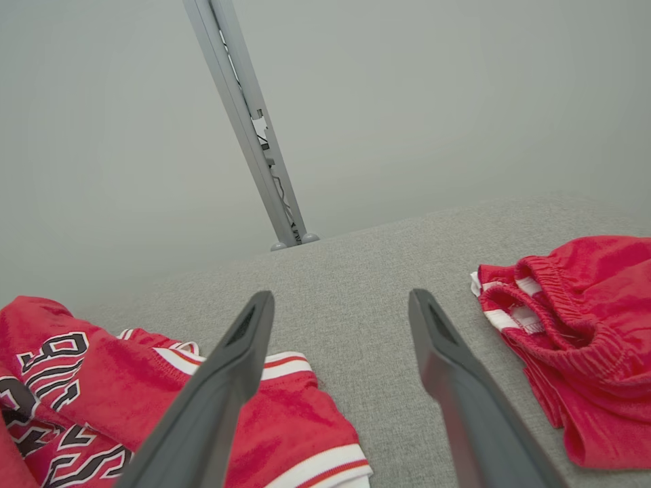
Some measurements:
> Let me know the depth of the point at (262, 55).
0.59 m
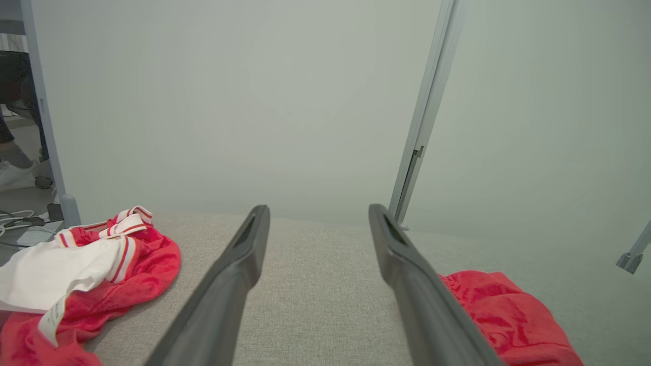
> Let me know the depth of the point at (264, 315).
0.26 m
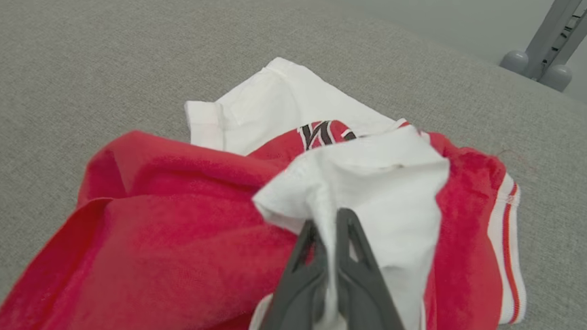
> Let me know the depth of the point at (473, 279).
0.14 m
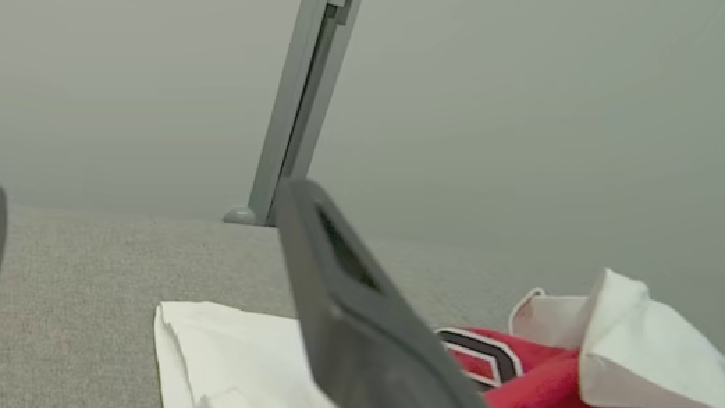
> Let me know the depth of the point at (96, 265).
0.38 m
